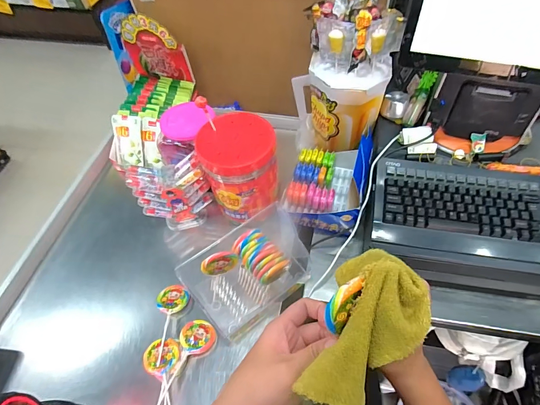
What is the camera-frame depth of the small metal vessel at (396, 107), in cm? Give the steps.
Edges: (400, 91), (389, 120)
Actual size across the view ≈ 7.3 cm
Size in pixels = √((400 − 389)² + (120 − 91)²) = 31 px
Focal length ≈ 320 px
Depth = focal length × actual size ÷ size in pixels = 320 × 7.3 ÷ 31 = 75.4 cm
